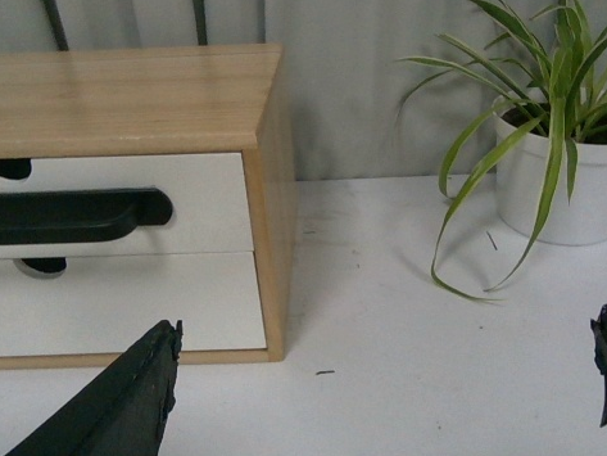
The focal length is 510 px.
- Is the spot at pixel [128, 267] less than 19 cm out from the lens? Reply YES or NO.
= NO.
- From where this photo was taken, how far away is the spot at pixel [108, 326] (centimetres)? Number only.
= 42.8
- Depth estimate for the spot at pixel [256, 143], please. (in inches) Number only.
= 13.1
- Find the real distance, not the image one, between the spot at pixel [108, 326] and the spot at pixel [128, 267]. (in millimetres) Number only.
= 69
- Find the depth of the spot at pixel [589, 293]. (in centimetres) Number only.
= 50.1
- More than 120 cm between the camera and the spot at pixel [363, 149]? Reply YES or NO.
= NO.
